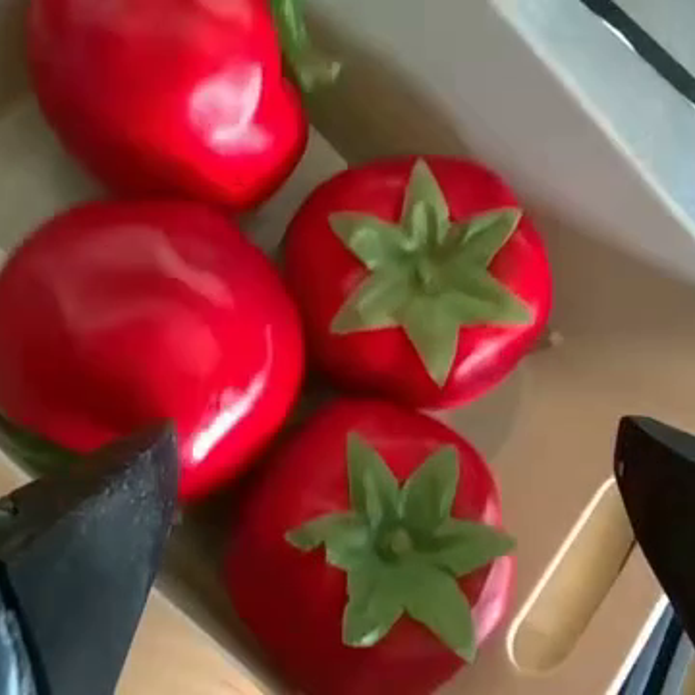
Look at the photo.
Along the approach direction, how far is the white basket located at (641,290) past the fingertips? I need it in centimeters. 7.7 centimeters
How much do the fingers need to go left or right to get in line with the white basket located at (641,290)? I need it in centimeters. right: 7.7 centimeters
